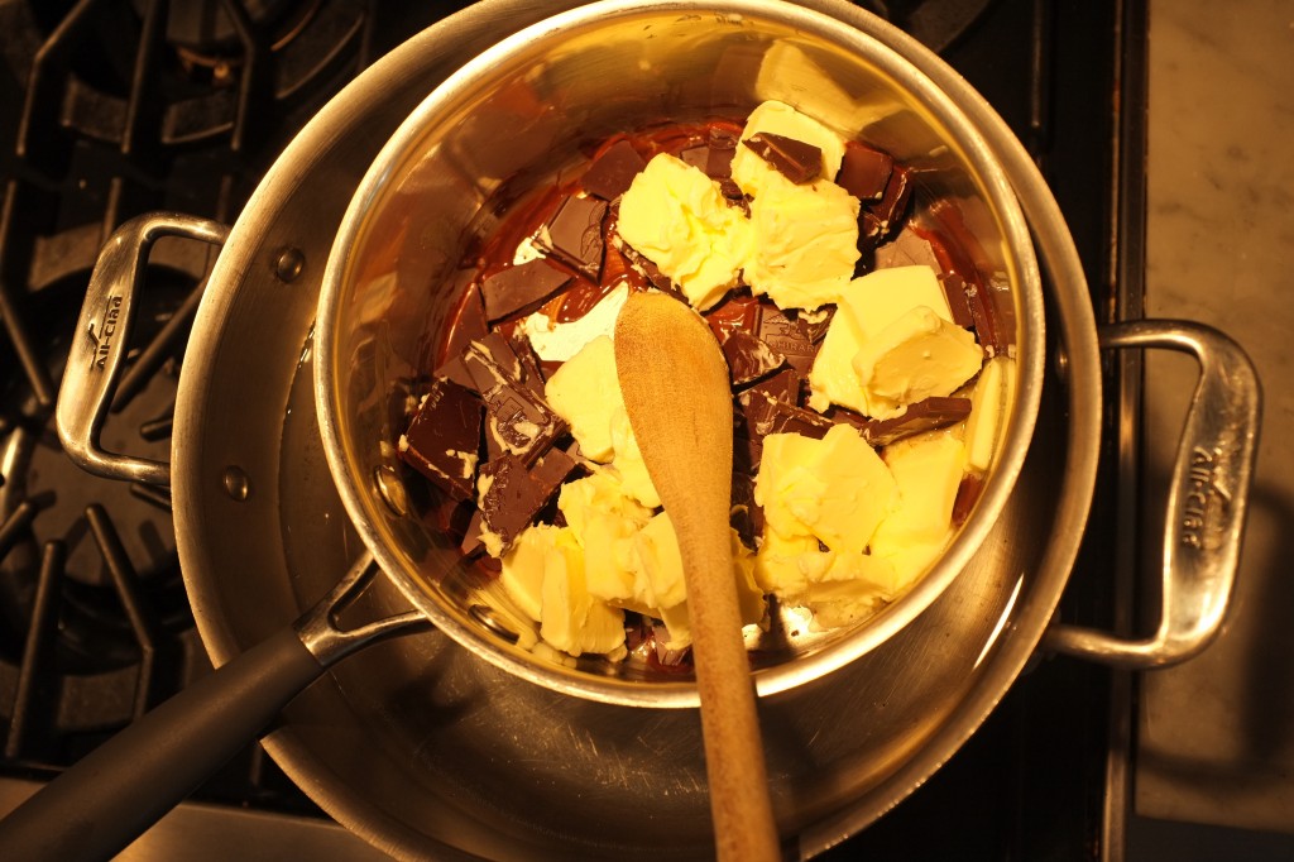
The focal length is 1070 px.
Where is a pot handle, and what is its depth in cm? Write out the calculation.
Position in the image: (1191, 501)
Opposite edges: (1160, 666), (1220, 333)
Apparent size = √((1220 − 1160)² + (666 − 333)²) = 338 px
Real size ≈ 9.4 cm
Depth = focal length × real size ÷ apparent size = 1070 × 9.4 ÷ 338 = 29.8 cm
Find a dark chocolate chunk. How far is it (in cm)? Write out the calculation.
Position in the image: (509, 401)
Opposite edges: (482, 339), (537, 456)
Apparent size = √((537 − 482)² + (456 − 339)²) = 129 px
Real size ≈ 4.8 cm
Depth = focal length × real size ÷ apparent size = 1070 × 4.8 ÷ 129 = 39.8 cm
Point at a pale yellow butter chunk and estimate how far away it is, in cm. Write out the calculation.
Position in the image: (891, 344)
Opposite edges: (809, 397), (949, 310)
Apparent size = √((949 − 809)² + (397 − 310)²) = 165 px
Real size ≈ 5.6 cm
Depth = focal length × real size ÷ apparent size = 1070 × 5.6 ÷ 165 = 36.3 cm
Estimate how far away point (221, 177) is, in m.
0.44
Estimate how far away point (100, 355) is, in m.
0.35
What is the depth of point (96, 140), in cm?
44.4
